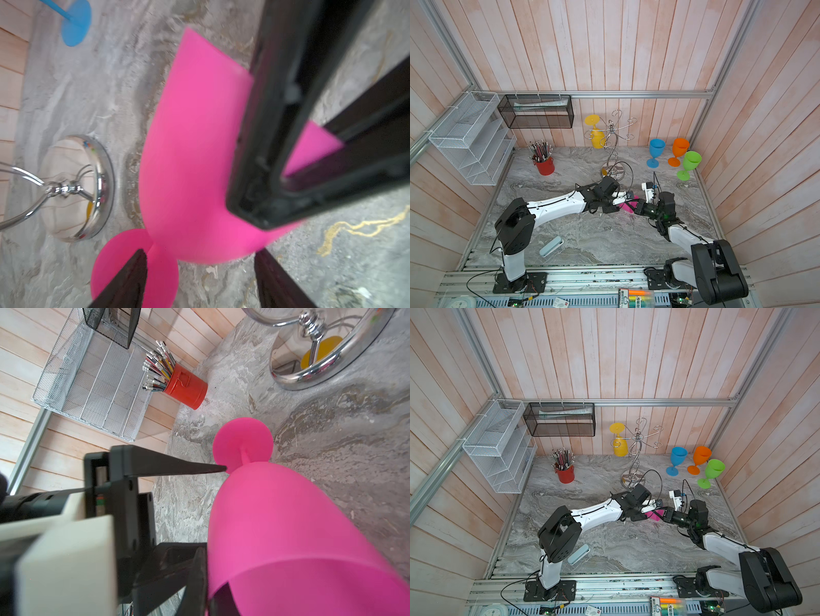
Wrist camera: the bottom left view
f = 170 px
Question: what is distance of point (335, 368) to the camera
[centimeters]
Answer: Somewhere near 19.1 centimeters.

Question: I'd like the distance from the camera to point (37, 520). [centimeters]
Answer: It's roughly 6.3 centimeters from the lens.

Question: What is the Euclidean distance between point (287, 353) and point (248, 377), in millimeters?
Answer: approx 114 millimeters

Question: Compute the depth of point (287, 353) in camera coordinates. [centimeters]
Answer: It's roughly 24.4 centimeters from the lens.

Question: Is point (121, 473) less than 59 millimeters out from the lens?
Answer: No

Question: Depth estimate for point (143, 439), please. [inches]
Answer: The depth is 30.9 inches.

